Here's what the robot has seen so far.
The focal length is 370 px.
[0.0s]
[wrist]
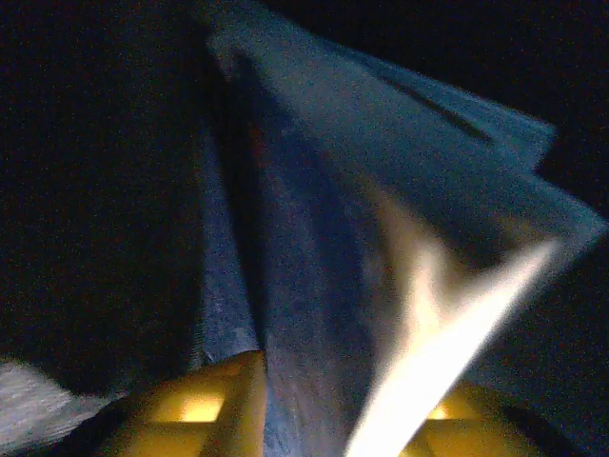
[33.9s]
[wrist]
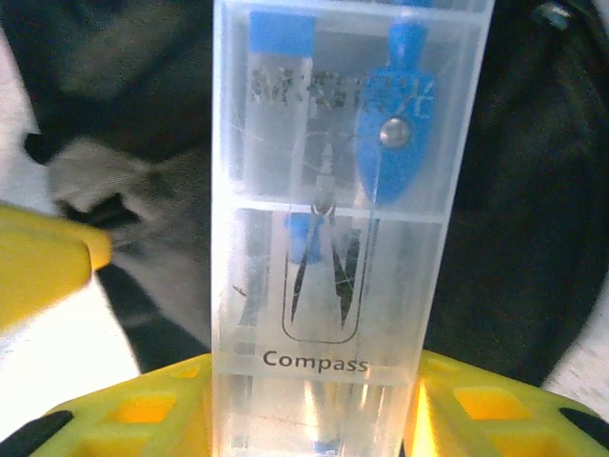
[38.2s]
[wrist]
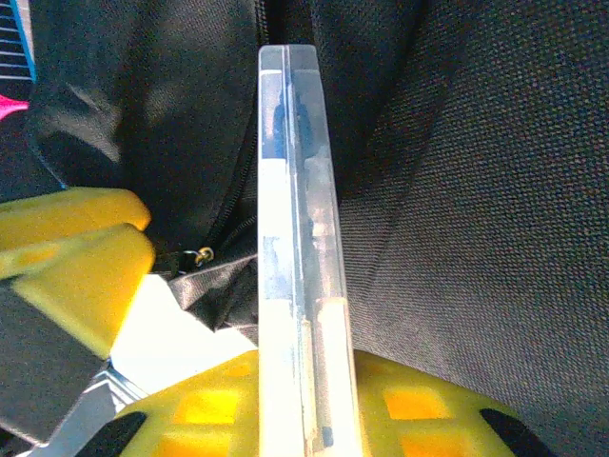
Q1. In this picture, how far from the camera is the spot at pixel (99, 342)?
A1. The camera is 0.112 m from the spot at pixel (99, 342).

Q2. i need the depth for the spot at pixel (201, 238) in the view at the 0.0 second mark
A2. Close to 0.128 m.

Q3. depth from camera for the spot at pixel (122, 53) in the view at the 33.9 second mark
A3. It's about 0.216 m away.

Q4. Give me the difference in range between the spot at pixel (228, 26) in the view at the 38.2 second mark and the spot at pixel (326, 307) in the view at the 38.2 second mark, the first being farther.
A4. Approximately 0.055 m.

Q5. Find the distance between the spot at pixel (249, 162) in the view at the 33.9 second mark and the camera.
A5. I'd say 0.064 m.

